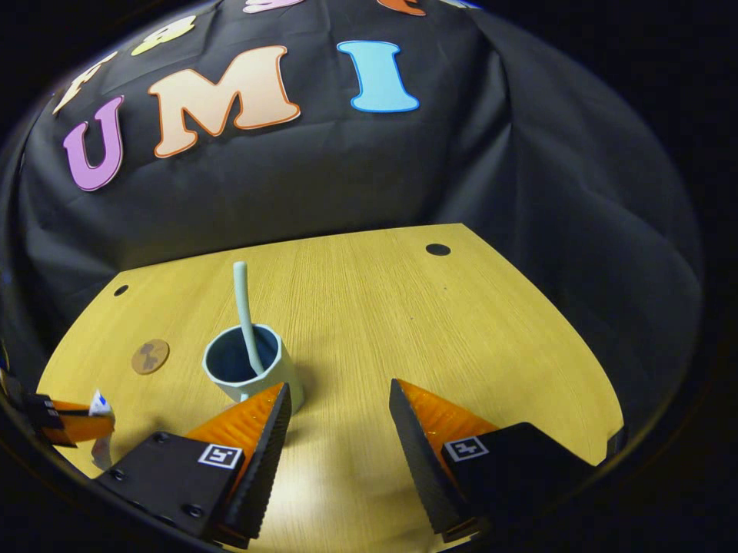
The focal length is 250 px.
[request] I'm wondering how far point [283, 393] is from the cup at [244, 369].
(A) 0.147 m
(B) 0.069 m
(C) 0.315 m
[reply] A
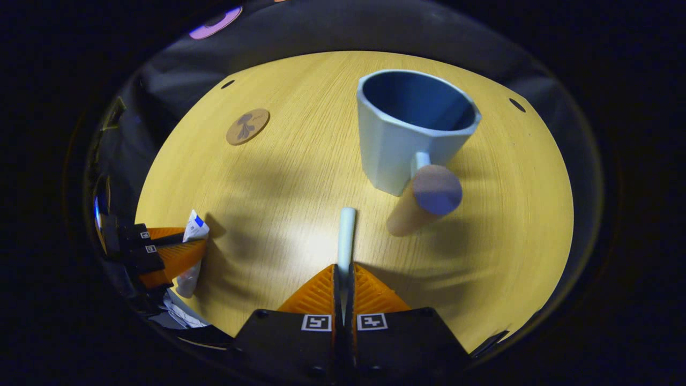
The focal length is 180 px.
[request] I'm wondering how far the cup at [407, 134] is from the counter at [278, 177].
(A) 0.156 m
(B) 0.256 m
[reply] A
